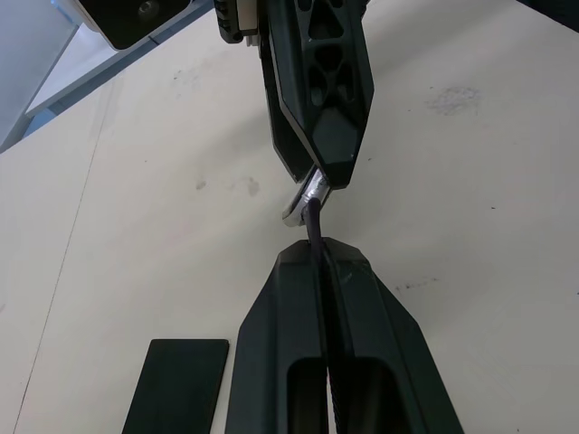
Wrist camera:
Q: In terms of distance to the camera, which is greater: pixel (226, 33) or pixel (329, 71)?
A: Pixel (226, 33) is more distant.
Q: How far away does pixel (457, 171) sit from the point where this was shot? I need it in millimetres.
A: About 179 millimeters from the camera.
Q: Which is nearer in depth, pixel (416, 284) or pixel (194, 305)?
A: I'd say pixel (416, 284).
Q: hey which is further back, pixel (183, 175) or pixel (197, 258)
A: That's pixel (183, 175).
